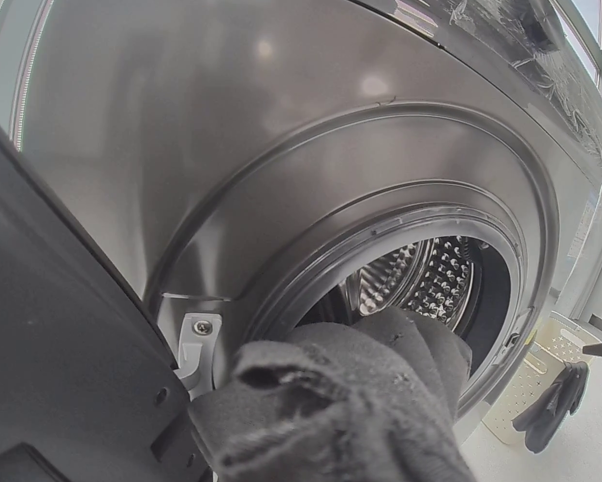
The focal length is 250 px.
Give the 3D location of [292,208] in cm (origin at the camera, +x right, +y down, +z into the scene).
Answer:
(-0.5, -1.7, 13.7)

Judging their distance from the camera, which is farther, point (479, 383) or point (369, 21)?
point (479, 383)

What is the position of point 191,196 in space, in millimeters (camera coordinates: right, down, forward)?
(-54, -21, 121)

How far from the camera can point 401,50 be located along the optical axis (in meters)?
0.107

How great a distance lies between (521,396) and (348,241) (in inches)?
29.64

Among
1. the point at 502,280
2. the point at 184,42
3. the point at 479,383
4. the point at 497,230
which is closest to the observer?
the point at 184,42

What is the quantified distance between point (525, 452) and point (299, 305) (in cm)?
88.5

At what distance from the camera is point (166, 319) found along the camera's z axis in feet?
0.466

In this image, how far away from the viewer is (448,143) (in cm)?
13.8

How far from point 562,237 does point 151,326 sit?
395 millimetres

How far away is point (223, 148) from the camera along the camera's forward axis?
11.5 cm

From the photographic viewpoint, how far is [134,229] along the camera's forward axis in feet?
0.392

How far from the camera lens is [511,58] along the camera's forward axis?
0.359ft

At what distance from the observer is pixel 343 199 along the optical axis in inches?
5.57

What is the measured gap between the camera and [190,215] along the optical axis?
0.124m

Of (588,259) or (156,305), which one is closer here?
(156,305)

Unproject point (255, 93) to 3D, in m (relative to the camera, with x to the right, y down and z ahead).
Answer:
(-0.023, -0.067, 0.108)

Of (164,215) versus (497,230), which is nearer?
(164,215)

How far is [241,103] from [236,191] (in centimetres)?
4.1

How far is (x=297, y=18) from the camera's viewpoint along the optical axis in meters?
0.096

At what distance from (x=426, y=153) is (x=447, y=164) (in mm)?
21

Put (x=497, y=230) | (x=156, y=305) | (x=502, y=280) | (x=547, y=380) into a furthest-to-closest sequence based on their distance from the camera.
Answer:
1. (x=547, y=380)
2. (x=502, y=280)
3. (x=497, y=230)
4. (x=156, y=305)

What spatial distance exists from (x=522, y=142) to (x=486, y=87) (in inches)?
2.58
